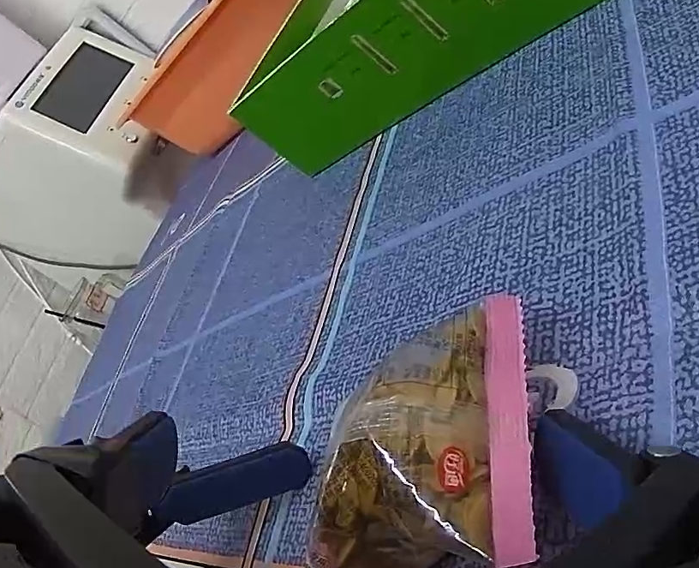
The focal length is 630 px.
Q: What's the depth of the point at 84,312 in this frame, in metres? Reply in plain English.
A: Looking through the camera, the point at 84,312 is about 0.909 metres away.
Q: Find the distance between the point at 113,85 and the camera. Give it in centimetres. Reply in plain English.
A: The range from the camera to the point at 113,85 is 88.1 centimetres.
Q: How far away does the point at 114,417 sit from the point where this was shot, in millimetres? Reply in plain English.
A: The estimated depth of the point at 114,417 from the camera is 474 millimetres.
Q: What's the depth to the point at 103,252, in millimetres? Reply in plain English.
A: From the lens, the point at 103,252 is about 1012 millimetres away.
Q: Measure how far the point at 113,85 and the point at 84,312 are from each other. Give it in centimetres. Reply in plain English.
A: The direct distance between the point at 113,85 and the point at 84,312 works out to 34.4 centimetres.
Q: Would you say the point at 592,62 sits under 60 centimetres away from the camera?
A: Yes.
